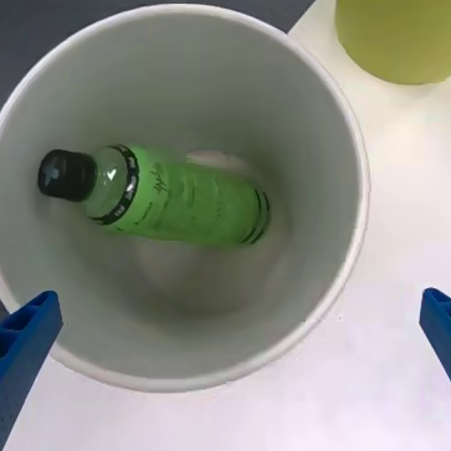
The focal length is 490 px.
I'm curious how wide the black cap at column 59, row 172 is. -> 0.033 metres
